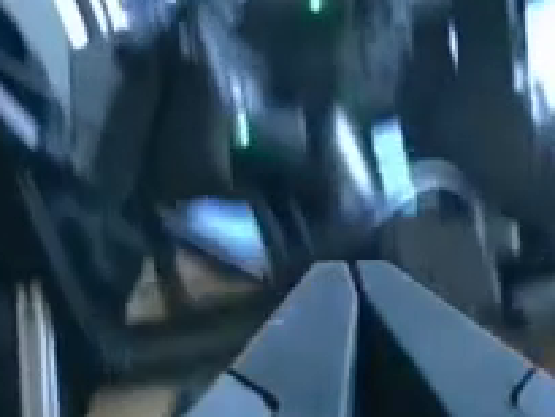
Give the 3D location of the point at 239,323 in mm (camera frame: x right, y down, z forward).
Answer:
(-31, 93, 728)

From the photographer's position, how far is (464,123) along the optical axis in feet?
1.89

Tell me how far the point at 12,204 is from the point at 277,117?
0.34 m

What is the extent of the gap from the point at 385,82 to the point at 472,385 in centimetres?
31.8

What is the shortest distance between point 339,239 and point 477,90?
0.25 meters

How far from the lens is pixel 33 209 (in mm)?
633

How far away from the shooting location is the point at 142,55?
1.102ft

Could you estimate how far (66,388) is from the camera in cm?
69.7

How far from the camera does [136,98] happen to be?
334 millimetres

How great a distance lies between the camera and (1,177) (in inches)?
24.37

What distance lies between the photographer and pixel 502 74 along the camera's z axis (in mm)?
564

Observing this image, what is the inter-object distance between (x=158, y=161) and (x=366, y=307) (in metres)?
0.24

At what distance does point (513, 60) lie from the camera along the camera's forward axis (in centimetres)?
56.1

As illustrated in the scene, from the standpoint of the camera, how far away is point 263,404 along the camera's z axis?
0.07m

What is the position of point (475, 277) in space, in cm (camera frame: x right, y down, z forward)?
(7.2, 2.5, 32.3)

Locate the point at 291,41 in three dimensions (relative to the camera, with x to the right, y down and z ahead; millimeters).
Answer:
(6, -73, 376)

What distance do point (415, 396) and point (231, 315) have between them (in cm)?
66.8
